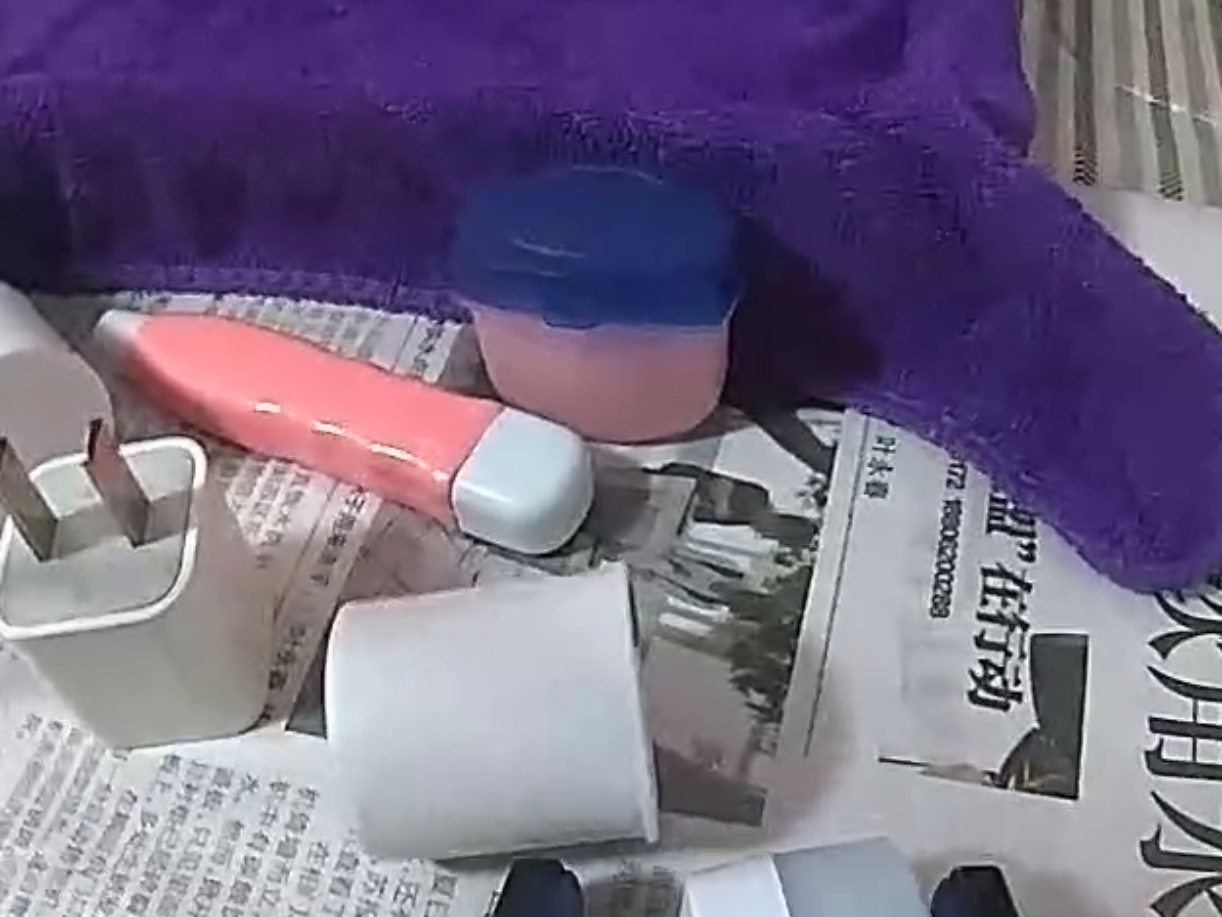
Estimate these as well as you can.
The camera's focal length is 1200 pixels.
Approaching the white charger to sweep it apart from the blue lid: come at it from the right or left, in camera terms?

Right.

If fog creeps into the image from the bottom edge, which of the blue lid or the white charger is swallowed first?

The white charger.

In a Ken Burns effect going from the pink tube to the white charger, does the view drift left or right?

Left.

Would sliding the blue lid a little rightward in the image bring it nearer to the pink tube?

No.

